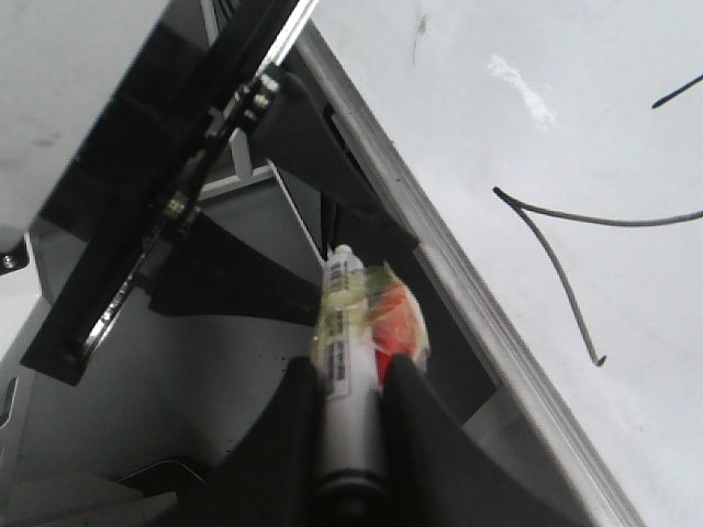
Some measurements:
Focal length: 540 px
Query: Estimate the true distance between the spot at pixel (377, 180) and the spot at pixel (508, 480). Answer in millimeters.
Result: approximately 267 mm
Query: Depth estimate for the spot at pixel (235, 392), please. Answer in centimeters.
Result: approximately 114.7 cm
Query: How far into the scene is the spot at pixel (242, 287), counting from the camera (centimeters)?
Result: approximately 17.8 cm
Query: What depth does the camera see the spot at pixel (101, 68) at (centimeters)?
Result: approximately 8.1 cm
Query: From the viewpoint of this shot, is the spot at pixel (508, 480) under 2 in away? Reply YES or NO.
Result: NO
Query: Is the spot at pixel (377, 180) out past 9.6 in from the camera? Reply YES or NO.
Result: YES
